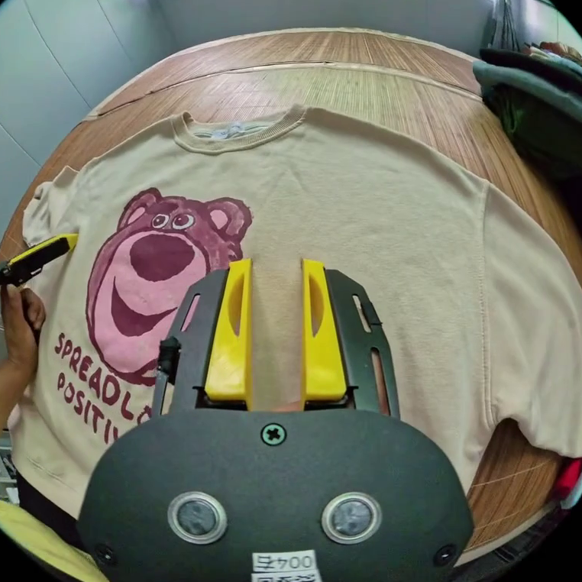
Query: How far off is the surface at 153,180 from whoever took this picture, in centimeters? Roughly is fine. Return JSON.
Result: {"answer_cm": 20}
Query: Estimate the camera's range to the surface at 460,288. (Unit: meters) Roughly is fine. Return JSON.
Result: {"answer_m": 0.13}
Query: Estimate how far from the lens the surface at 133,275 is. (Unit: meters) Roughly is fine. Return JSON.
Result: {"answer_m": 0.16}
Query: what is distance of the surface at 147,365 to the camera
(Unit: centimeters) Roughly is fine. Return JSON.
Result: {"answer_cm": 14}
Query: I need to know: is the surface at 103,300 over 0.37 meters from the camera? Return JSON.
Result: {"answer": false}
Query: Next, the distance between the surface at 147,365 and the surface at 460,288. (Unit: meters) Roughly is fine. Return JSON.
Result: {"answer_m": 0.25}
